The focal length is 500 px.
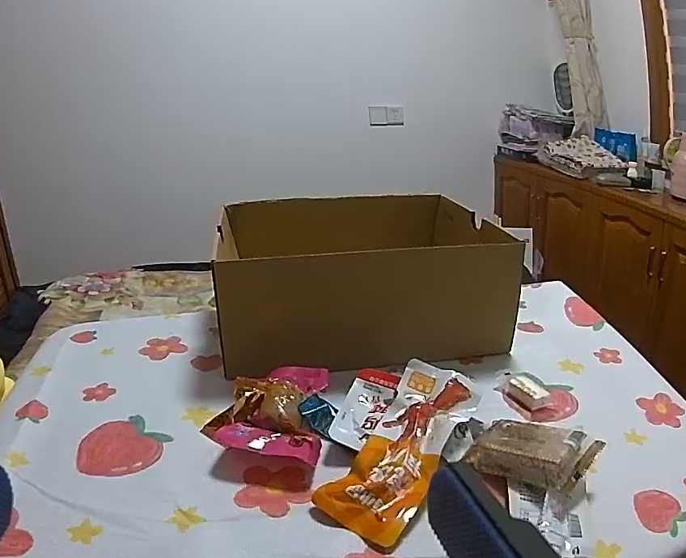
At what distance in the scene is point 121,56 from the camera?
1.896m

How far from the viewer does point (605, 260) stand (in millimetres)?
1737

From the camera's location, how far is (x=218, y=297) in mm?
435

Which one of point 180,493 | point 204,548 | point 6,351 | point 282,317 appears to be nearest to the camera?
point 204,548

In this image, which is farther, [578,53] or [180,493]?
[578,53]

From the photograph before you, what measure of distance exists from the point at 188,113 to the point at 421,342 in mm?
1922

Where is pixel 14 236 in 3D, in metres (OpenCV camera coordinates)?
(-1.574, -0.243, 2.023)

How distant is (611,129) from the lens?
204.4cm

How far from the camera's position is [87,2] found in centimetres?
176.3

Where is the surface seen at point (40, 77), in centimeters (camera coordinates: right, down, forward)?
(-130.8, -96.9, 181.9)

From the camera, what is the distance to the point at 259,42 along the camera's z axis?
2.039 metres

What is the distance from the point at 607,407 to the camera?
42.2 centimetres

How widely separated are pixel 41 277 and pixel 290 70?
5.182 feet

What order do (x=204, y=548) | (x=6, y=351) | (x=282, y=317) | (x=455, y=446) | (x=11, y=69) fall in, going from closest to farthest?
1. (x=204, y=548)
2. (x=455, y=446)
3. (x=282, y=317)
4. (x=6, y=351)
5. (x=11, y=69)

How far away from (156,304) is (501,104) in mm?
2016

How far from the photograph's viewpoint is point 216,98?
2080mm

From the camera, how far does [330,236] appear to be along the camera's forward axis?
0.678 meters

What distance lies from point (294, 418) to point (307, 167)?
2022mm

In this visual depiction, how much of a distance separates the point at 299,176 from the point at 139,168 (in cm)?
74.6

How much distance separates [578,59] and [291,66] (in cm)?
134.8

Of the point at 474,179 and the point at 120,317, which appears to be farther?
the point at 474,179

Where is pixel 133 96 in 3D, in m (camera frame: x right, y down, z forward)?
(-0.892, -0.841, 1.975)

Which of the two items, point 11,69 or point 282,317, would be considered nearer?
point 282,317
